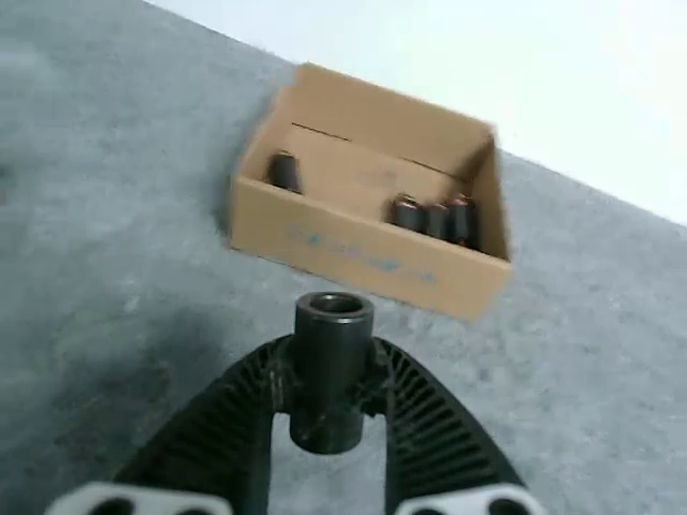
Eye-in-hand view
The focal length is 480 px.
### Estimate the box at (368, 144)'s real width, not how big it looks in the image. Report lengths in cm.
Around 15.6 centimeters.

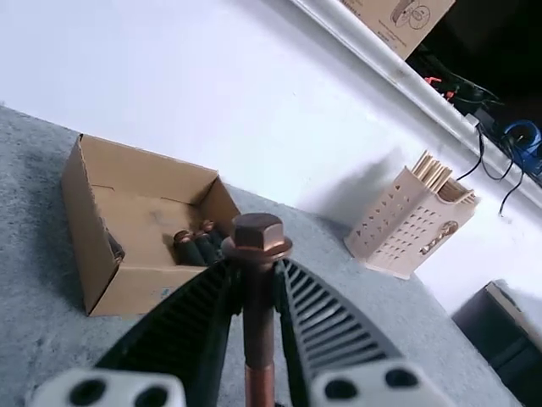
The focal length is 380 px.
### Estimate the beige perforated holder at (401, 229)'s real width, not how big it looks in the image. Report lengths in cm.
Around 19.4 centimeters.

